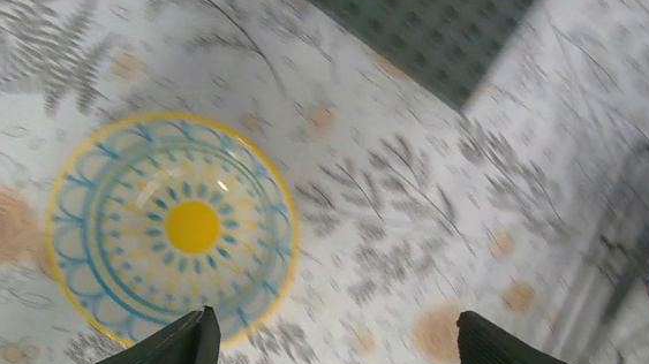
Question: What is the depth gap between the gripper fingertips and the dark grey studded baseplate seen at (436, 17), along the approach direction only, in millimeters? A rough figure will do.
Answer: 208

Question: Could you work out how far sideways the hand must move to line up with the dark grey studded baseplate seen at (436, 17), in millimeters? A rough figure will do.
Answer: right by 56

